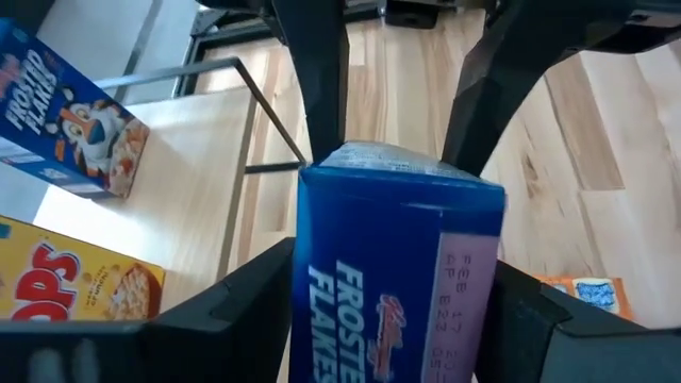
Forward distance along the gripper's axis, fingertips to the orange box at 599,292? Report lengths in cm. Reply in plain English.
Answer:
Moving straight along its axis, the tool tip reaches the level of the orange box at 599,292 after 7.3 cm.
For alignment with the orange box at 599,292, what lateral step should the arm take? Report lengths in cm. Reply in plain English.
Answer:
To be in line with the orange box at 599,292, the fingertips should slide 14.1 cm right.
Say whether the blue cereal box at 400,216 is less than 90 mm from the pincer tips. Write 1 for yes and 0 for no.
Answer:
1
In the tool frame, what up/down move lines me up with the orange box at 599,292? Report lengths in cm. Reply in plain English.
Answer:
The up/down offset of the orange box at 599,292 from the tool axis, in the gripper's own frame, is 6.8 cm down.
